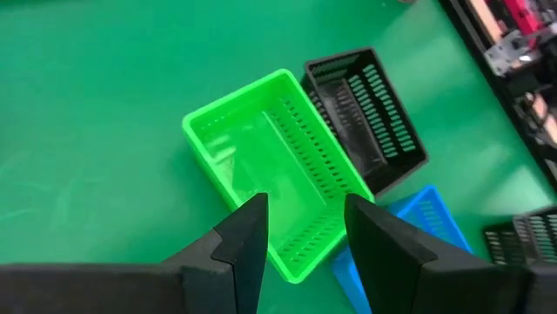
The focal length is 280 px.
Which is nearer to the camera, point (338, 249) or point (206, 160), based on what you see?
point (206, 160)

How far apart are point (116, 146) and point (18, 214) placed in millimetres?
80

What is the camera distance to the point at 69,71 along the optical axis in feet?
0.789

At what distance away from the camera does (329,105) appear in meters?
0.349

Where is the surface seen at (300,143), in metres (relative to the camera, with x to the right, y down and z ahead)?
(0.020, -0.016, 0.292)

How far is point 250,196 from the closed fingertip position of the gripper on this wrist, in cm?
17.2

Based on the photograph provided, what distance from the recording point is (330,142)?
0.868 feet

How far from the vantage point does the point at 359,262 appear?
9.2 centimetres

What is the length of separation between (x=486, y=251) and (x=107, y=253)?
493 mm

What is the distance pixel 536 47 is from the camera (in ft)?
1.694

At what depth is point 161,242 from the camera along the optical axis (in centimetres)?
24.0

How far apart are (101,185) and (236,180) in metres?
0.113

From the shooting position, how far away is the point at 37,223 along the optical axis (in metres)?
0.207

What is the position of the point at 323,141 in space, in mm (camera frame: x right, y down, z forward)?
(41, -17, 270)

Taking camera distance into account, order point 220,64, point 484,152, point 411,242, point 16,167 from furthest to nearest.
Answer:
point 484,152 → point 220,64 → point 16,167 → point 411,242

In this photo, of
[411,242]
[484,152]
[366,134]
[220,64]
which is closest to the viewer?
[411,242]

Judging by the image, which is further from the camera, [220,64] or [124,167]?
[220,64]

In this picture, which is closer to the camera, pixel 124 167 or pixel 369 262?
pixel 369 262

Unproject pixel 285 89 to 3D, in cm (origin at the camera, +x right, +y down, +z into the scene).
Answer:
(0.5, -6.7, 27.0)

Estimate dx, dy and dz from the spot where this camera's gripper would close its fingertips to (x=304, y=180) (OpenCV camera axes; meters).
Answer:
(0.015, 0.004, 0.195)

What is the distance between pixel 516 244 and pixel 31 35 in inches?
23.43

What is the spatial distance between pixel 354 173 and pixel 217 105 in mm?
137

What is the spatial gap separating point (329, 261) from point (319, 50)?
0.263 metres

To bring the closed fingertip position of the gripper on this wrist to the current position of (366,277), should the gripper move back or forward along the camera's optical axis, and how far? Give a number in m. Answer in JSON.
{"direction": "back", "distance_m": 0.024}

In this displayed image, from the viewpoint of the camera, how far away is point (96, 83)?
247 mm

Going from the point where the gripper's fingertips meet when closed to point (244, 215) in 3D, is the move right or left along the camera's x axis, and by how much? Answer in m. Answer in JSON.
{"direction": "left", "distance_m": 0.021}

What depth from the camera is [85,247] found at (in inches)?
8.51
